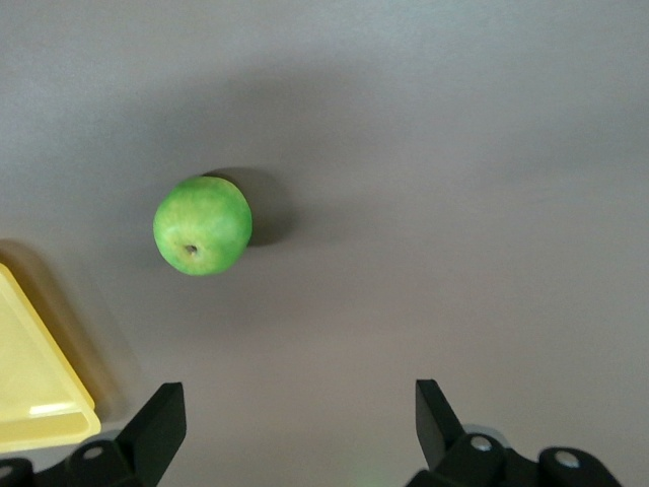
**Question:** The apple — left of the gripper or not? Answer yes or no.
**Answer:** yes

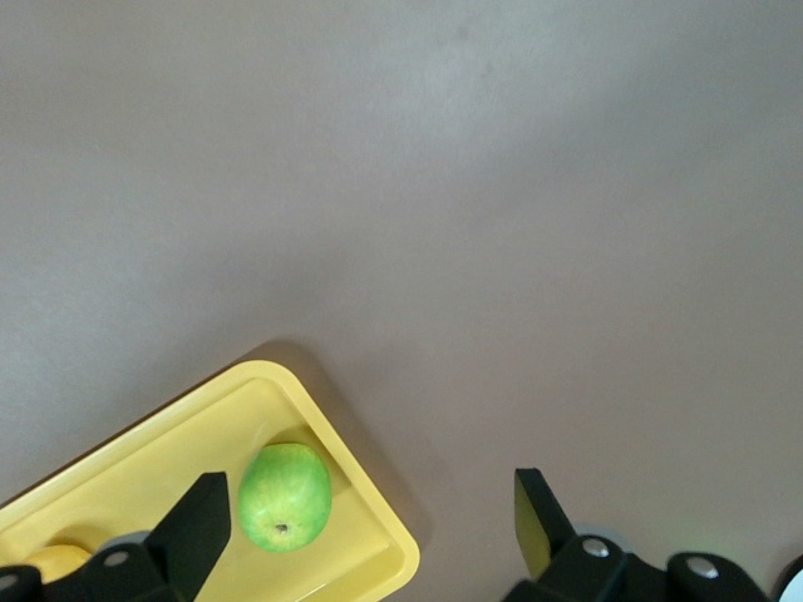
**Question:** The apple near x=285, y=485 — left of the gripper or not? Answer yes or no.
**Answer:** yes

